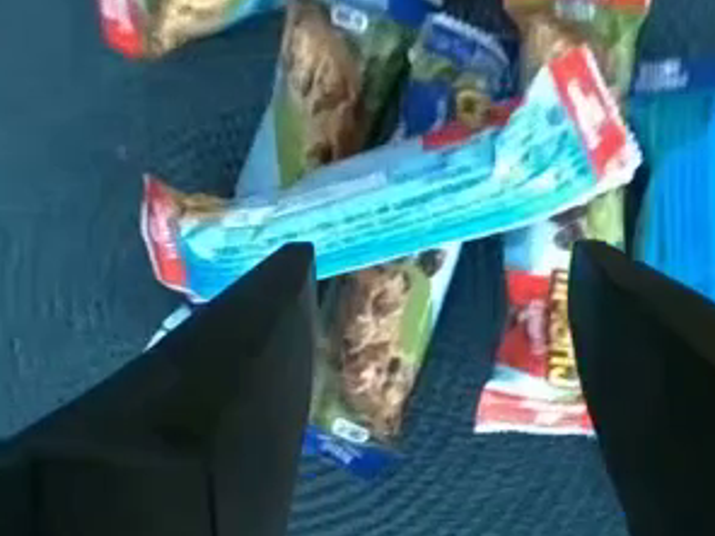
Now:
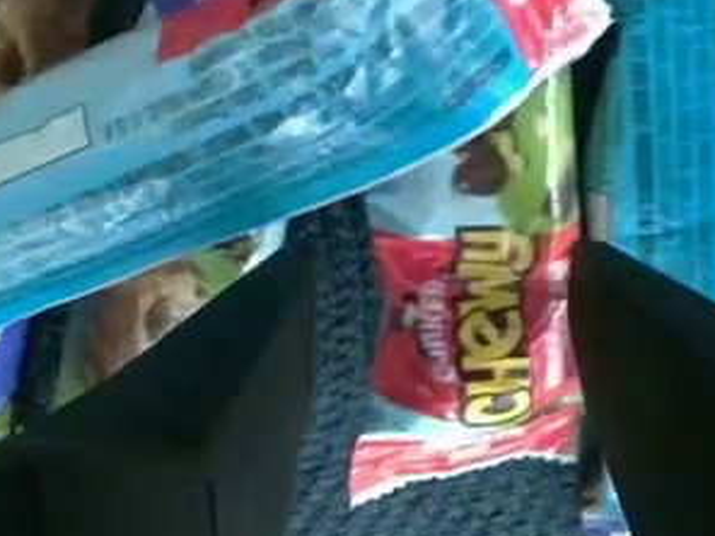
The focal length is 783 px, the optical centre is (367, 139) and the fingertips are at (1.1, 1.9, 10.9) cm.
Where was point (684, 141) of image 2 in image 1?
[684, 235]
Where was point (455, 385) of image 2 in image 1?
[544, 357]
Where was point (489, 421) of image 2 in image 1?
[562, 384]
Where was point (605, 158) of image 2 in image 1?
[640, 242]
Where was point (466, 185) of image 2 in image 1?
[560, 244]
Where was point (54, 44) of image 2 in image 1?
[348, 146]
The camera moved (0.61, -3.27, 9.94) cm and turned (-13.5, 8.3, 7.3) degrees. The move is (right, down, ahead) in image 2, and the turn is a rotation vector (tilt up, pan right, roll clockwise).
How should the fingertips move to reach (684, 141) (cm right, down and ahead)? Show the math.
Same point in image 1: (684, 235)
Lens distortion: small
Without the rotation = (684, 235) rotated by (13.5, -8.3, -7.3) degrees = (557, 17)
Shift in x = 557 - 684 = -127 px
Pixels from centre = 557 - 367 = 190 px
Depth = (focal length * move right - pixels from centre * move ahead) / shift = (783 * 0.61 - 190 * 9.94) / (-127) = (477.63 - 1888.6) / (-127) = -1410.97 / (-127) = 11.1 cm
Right of the camera = (x - centre x) * depth / focal length = (684 - 367) * 11.1 / 783 = 4.5 cm
Down from the camera = (y - centre y) * depth / focal length = (141 - 139) * 11.1 / 783 = 0.0 cm
Offset = (right, down, depth) - fingertips = (4.5, 0.0, 11.1) - (1.1, 1.9, 10.9) = (3.4, -1.9, 0.2) cm
Between the fingers? maybe
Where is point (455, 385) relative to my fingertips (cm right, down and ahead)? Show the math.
Same point in image 1: (544, 357)
Lens distortion: small
Without the rotation = (544, 357) rotated by (13.5, -8.3, -7.3) degrees = (437, 149)
Shift in y = 149 - 385 = -236 px
Pixels from centre = 149 - 139 = 10 px
Depth = (focal length * move down - pixels from centre * move ahead) / shift = (783 * (-3.27) - 10 * 9.94) / (-236) = (-2560.41 - 99.4) / (-236) = -2659.81 / (-236) = 11.3 cm
Right of the camera = (x - centre x) * depth / focal length = (455 - 367) * 11.3 / 783 = 1.3 cm
Down from the camera = (y - centre y) * depth / focal length = (385 - 139) * 11.3 / 783 = 3.6 cm
Offset = (right, down, depth) - fingertips = (1.3, 3.6, 11.3) - (1.1, 1.9, 10.9) = (0.2, 1.7, 0.4) cm
Between the fingers? maybe
